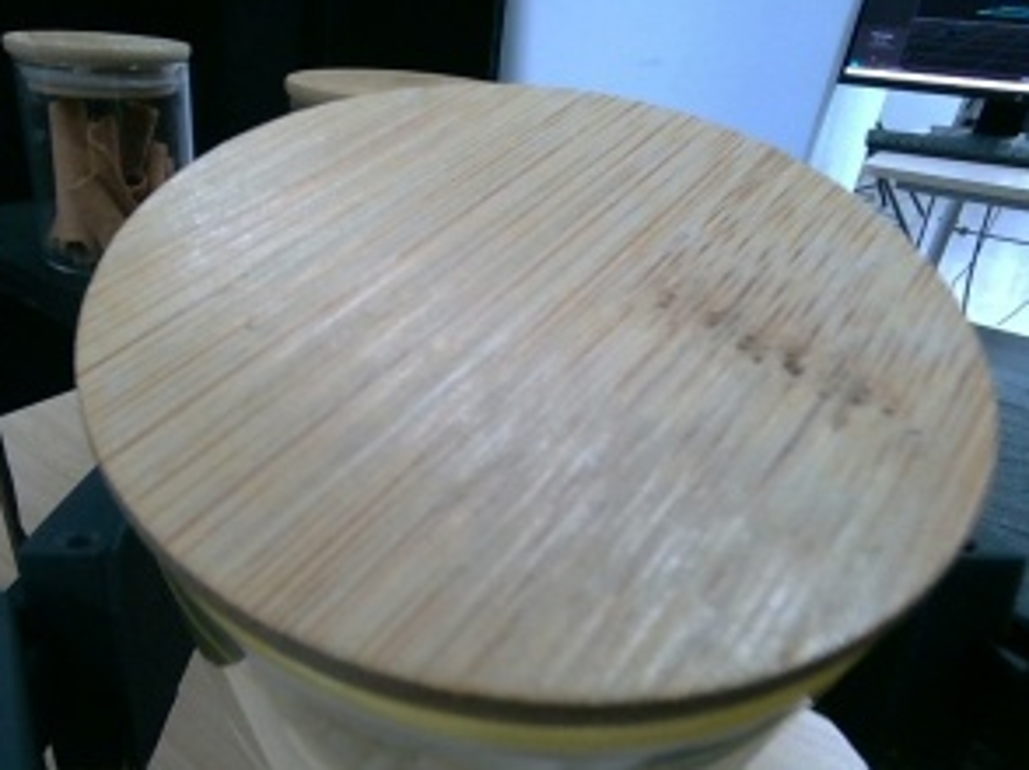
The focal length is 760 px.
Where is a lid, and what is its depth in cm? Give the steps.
Location: (540, 407)
Edge pixels: (80, 356), (992, 452)
Size in the image = √((992 - 80)² + (452 - 356)²) = 917 px
True size ≈ 5.3 cm
Distance from the camera = focal length · true size / size in the image = 760 · 5.3 / 917 = 4.4 cm
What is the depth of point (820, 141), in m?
1.546
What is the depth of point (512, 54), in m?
1.750
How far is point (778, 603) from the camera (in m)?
0.036
